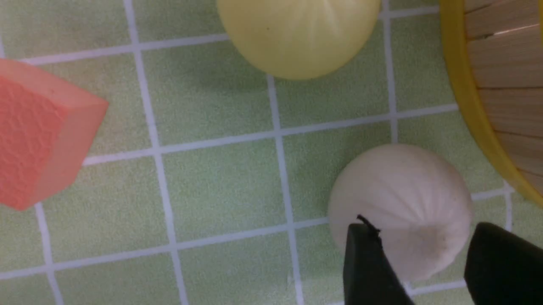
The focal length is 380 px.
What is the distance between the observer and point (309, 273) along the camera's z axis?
162 millimetres

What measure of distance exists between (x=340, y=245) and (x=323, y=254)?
18 mm

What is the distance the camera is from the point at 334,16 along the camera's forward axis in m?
0.12

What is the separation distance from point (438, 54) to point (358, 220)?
7.6 centimetres

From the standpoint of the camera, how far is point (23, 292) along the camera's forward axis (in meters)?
0.15

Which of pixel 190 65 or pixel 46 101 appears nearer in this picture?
pixel 46 101

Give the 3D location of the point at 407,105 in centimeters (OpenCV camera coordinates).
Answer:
(5.4, -2.1, 15.6)

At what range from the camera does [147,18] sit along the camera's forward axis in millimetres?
142

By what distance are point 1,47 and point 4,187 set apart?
0.193ft

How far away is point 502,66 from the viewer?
12.6cm

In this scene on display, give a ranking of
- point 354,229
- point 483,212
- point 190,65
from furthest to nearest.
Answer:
1. point 483,212
2. point 190,65
3. point 354,229

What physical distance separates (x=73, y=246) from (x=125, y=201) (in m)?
0.03

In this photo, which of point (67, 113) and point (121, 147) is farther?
point (121, 147)

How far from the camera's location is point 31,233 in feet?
0.49

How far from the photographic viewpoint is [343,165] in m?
0.16

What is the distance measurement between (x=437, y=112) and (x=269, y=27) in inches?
3.25

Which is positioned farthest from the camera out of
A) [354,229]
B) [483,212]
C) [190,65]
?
[483,212]

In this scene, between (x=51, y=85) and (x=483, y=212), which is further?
(x=483, y=212)

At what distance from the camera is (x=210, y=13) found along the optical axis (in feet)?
0.47

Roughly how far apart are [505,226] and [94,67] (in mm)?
181

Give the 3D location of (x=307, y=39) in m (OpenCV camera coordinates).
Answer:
(0.010, -0.036, 0.117)

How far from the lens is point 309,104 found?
15.2cm

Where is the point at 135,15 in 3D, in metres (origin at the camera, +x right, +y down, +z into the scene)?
(-0.051, -0.052, 0.141)
